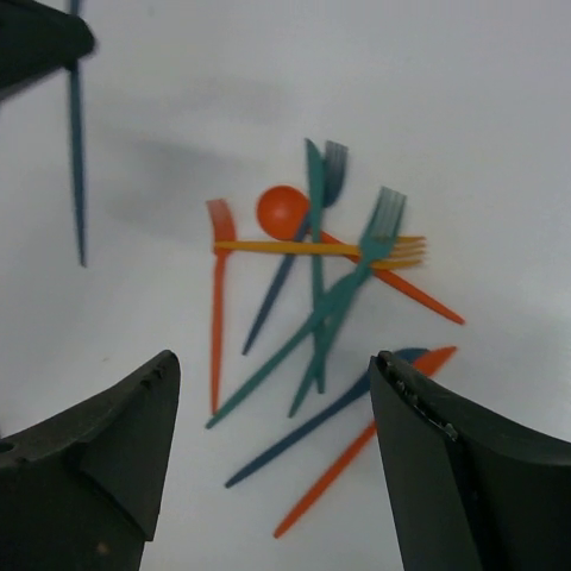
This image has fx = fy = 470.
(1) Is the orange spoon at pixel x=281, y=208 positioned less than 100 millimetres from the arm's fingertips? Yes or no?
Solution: no
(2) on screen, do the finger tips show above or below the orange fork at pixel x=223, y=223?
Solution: below
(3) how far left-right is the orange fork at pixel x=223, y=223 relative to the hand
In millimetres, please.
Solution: left by 45
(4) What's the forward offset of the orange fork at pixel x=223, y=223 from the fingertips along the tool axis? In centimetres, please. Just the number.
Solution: 22.3
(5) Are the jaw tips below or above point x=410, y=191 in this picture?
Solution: below
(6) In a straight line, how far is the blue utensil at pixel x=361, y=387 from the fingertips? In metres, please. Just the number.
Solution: 0.190
